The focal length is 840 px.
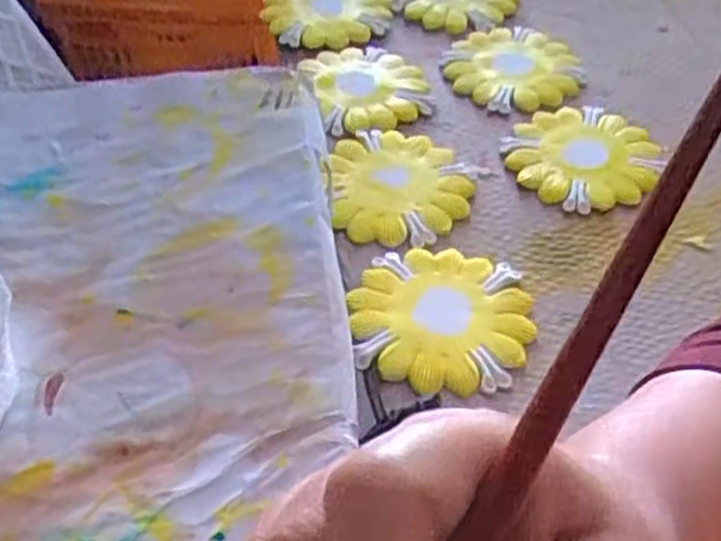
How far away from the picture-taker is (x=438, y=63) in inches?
30.84

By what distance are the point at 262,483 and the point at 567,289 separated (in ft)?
1.01

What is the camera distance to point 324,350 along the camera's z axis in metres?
0.40

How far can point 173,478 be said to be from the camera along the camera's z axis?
1.177 feet

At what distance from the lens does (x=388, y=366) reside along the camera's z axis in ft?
1.77

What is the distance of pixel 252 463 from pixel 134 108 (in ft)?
0.84

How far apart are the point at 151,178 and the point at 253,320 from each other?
12.1 cm

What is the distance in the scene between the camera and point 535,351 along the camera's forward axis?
54.8cm

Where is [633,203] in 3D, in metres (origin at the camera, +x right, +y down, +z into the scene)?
(0.209, -0.051, 0.639)

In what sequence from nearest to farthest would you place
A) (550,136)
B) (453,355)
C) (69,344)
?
1. (69,344)
2. (453,355)
3. (550,136)

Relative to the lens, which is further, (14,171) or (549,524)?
(14,171)

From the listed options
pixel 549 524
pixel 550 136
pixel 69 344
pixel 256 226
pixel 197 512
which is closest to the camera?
pixel 549 524

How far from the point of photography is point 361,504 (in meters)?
0.14

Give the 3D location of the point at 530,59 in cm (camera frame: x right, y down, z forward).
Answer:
(16.0, -19.8, 78.9)

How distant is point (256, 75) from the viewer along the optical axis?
0.53m

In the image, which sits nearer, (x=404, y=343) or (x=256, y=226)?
(x=256, y=226)

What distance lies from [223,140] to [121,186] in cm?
6.5

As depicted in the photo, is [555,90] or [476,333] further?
[555,90]

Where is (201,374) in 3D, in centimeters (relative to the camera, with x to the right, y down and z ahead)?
(-7.5, 4.9, 39.6)

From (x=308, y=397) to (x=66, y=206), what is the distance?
18.9 cm

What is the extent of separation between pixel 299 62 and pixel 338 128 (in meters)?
0.10

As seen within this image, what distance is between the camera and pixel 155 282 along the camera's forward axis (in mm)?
434

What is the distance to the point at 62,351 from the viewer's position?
1.332ft
